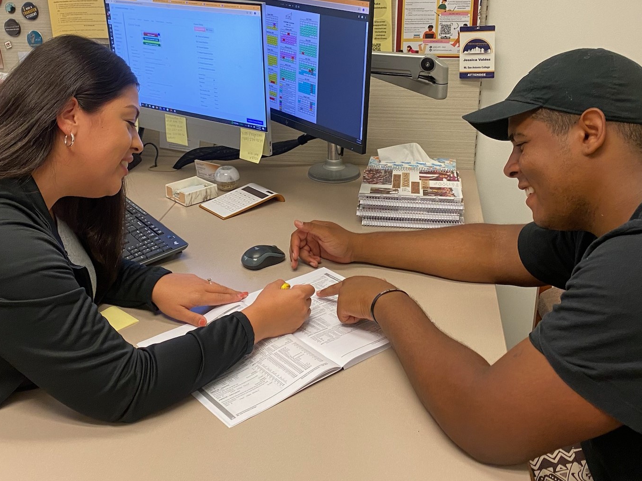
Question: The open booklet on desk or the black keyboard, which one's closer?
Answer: The open booklet on desk.

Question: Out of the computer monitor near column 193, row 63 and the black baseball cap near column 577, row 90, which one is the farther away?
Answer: The computer monitor.

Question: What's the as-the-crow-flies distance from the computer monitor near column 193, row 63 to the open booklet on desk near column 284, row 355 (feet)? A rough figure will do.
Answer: Approximately 3 feet.

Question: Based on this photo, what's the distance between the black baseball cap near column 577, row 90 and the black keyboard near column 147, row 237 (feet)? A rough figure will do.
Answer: Approximately 3 feet.

